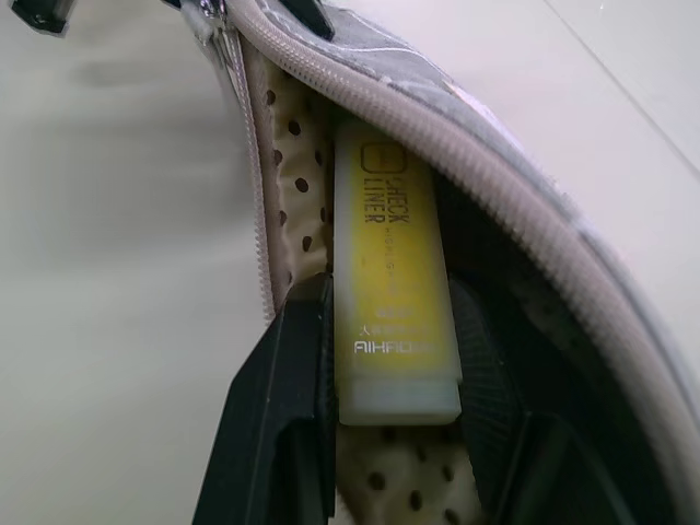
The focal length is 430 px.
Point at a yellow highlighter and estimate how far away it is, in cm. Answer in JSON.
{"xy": [397, 356], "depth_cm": 7.8}
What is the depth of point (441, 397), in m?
0.075
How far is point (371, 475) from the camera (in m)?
0.078
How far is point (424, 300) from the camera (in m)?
0.084
